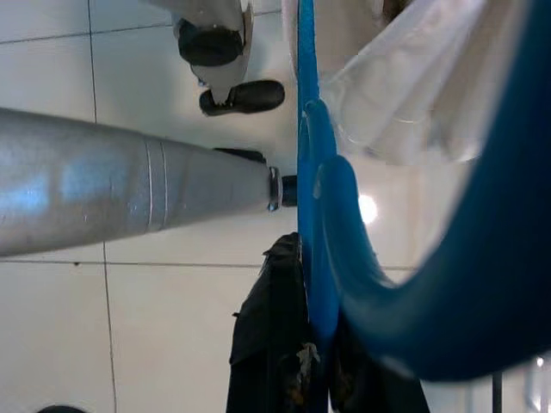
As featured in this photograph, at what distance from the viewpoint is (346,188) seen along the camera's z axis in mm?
68

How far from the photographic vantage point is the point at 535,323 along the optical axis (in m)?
0.049

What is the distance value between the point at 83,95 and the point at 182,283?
48.1 cm

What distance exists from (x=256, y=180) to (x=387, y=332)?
13.02 inches

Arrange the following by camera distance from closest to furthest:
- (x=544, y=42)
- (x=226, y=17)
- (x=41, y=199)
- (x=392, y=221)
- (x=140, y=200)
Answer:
(x=544, y=42) < (x=41, y=199) < (x=140, y=200) < (x=226, y=17) < (x=392, y=221)

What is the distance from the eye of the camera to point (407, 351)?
0.059 metres

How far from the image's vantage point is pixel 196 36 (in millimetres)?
382

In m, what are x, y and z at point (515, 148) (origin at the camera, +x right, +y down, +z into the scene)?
(0.035, -0.008, 0.051)

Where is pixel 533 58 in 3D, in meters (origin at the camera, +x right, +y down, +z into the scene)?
(0.037, -0.021, 0.050)

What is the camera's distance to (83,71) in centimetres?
77.3

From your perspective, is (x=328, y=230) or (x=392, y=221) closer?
(x=328, y=230)

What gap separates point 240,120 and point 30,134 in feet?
1.858

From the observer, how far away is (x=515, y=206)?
0.049 metres

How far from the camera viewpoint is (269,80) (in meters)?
0.671

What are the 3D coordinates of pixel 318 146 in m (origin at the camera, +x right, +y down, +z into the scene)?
(0.011, -0.014, 0.087)

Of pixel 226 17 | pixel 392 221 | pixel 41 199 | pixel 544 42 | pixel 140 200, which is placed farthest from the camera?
pixel 392 221

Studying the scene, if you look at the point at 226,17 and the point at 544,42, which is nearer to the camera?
the point at 544,42

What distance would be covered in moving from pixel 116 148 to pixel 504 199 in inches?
8.27

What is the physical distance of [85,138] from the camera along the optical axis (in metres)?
0.197

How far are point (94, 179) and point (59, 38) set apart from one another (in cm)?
78.0

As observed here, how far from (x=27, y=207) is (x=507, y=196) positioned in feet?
0.661

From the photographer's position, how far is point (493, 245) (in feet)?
0.164

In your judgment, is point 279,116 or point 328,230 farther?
point 279,116
